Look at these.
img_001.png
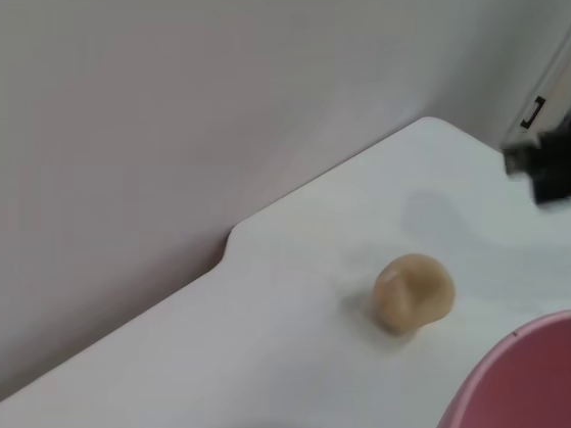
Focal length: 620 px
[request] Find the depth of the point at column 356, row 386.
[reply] 43.0 cm
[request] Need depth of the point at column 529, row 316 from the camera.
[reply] 53.7 cm
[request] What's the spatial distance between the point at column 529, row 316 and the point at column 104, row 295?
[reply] 34.9 cm
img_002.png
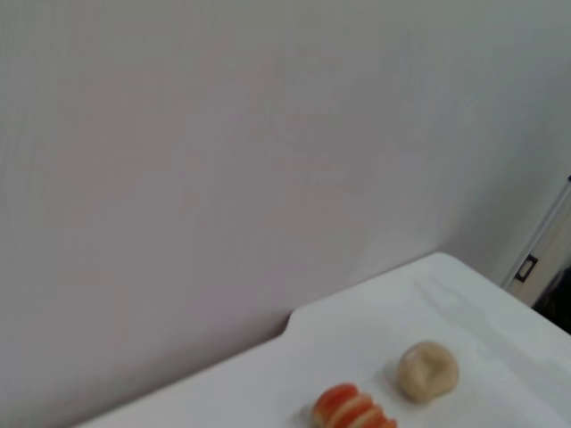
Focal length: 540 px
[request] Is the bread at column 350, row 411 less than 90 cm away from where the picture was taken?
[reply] yes
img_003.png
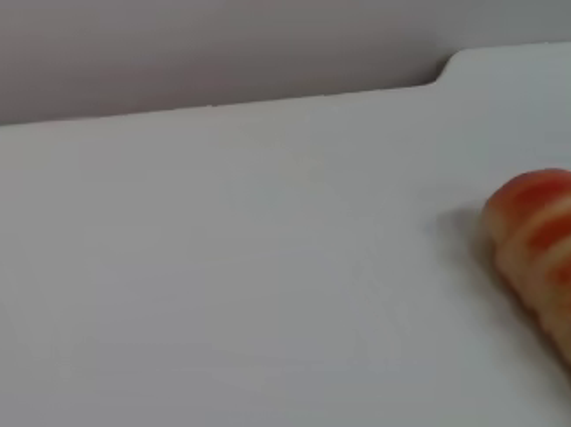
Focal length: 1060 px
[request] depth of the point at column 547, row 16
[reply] 61.0 cm
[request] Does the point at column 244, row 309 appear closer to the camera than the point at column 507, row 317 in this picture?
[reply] yes
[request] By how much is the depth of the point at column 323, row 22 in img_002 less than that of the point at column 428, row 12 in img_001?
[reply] 20.7 cm
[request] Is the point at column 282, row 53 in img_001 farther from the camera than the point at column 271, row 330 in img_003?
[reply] yes
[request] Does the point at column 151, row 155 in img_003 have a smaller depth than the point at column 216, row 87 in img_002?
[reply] no
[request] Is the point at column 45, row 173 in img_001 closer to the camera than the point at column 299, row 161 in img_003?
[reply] yes
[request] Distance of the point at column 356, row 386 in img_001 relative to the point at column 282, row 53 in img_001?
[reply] 23.4 cm
